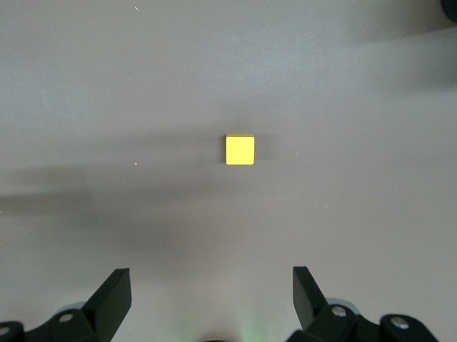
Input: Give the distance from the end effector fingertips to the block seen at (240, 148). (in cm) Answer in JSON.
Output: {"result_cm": 34.1}
